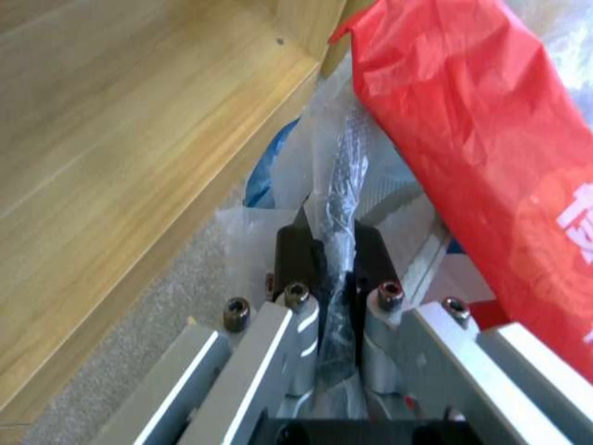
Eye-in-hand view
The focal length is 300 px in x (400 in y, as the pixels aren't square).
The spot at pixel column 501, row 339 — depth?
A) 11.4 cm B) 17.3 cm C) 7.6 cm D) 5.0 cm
C)
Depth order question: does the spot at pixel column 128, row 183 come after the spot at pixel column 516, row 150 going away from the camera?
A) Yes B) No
A)
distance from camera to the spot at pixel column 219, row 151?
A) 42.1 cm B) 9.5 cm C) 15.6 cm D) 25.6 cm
A)
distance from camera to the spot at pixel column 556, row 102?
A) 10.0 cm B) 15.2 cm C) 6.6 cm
A)
